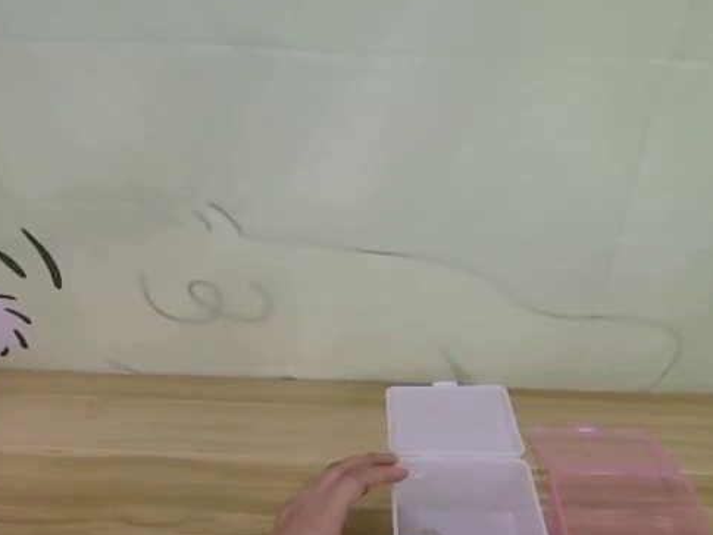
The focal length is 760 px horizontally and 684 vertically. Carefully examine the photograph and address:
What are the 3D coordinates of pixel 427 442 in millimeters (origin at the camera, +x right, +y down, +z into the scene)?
(53, 144, 577)

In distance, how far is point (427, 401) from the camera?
1.983 feet

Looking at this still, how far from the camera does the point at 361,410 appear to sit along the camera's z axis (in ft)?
2.279

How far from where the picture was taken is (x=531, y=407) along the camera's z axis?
0.692 metres

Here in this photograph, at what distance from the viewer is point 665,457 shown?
2.013 ft

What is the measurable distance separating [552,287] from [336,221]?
0.625 feet

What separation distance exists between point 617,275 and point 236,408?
0.351 metres

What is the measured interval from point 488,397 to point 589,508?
11.5 cm

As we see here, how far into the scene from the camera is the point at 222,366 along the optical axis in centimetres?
70.3

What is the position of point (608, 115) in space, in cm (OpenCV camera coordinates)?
(17.9, -12.0, 53.9)

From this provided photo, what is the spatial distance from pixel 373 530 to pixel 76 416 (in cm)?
28.4

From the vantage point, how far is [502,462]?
56.8 cm

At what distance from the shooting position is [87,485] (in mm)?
612

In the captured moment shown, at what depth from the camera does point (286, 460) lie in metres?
0.644

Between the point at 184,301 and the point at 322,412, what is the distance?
0.166m

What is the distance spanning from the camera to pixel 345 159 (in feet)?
1.851

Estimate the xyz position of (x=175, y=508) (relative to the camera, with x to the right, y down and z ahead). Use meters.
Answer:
(-0.140, 0.206, 0.595)
